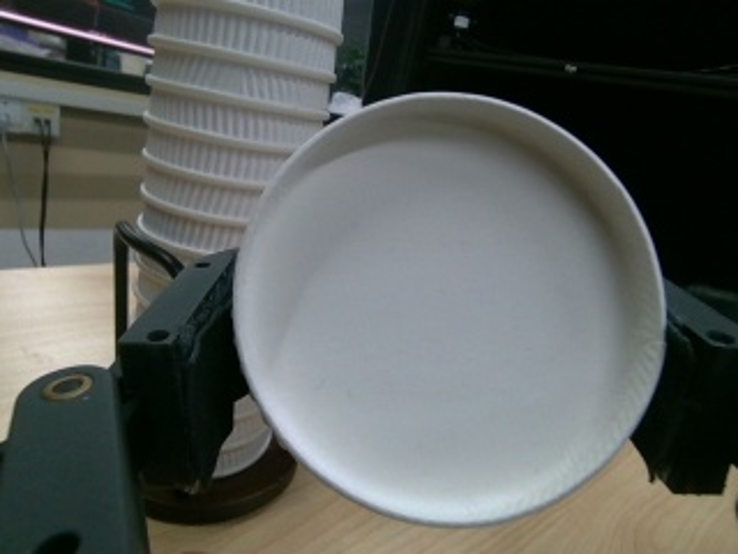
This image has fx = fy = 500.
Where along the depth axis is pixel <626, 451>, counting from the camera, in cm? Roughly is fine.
38 centimeters, roughly.
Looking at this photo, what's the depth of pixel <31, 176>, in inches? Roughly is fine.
The depth is 52 inches.
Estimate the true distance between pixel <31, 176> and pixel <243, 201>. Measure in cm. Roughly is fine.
The distance is about 142 centimeters.
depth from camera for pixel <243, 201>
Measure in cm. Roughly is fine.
Roughly 20 centimeters.
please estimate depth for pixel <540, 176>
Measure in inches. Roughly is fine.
Looks like 3 inches.
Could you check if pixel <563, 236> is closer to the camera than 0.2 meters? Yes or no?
Yes.
